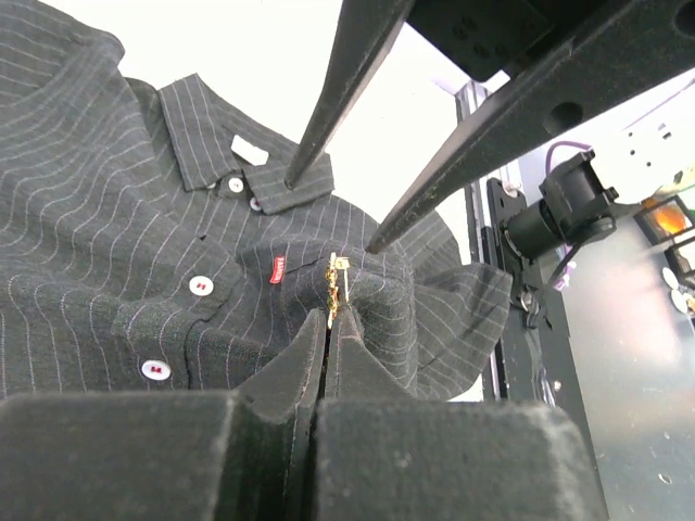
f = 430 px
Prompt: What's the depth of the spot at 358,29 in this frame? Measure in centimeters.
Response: 11.7

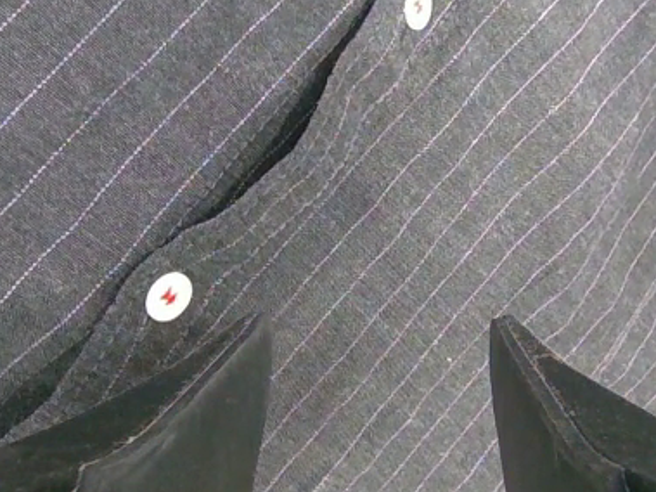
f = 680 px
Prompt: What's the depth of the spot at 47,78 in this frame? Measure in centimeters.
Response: 14.2

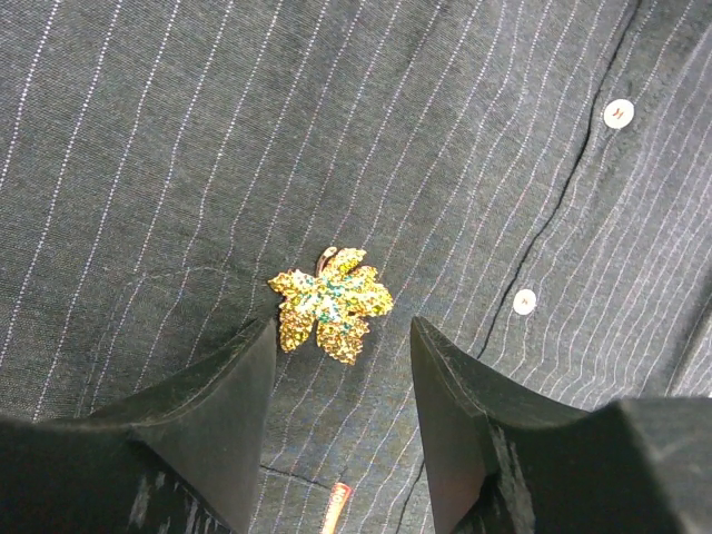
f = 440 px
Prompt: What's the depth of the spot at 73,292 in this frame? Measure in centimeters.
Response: 11.9

